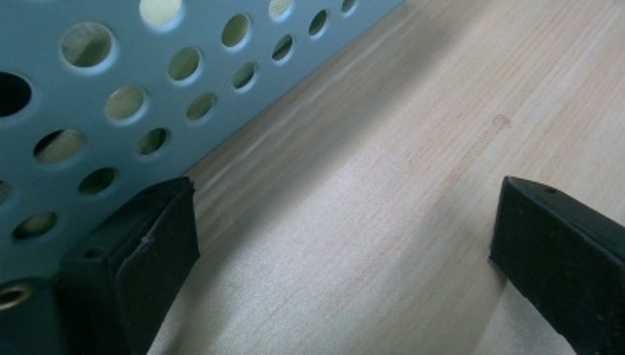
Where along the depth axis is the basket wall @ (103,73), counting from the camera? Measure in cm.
I'd estimate 6.5 centimeters.
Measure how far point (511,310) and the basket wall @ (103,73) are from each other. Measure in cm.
roughly 10.9 centimeters
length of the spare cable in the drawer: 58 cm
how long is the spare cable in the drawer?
the spare cable is 58 cm long.
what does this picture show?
a blue-grey panel full of round holes stands on a light wood-grain surface, with two dark gripper fingers at the left and right edges.
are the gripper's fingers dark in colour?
yes, both of them are black or close to it.
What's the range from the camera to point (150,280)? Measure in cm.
It's roughly 6.8 centimeters from the lens.
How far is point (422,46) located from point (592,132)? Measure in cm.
6.4 centimeters
